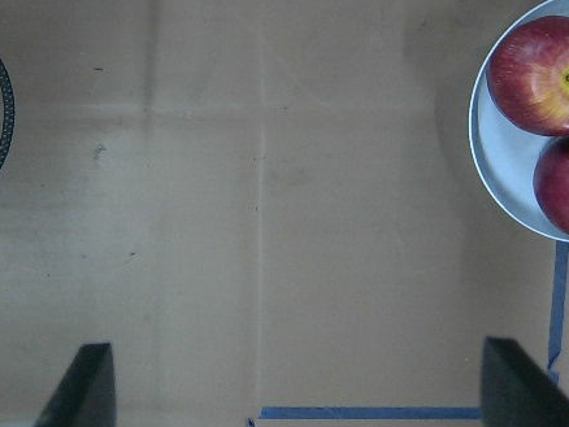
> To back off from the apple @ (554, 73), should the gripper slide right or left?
Left
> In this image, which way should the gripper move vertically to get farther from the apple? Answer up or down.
Down
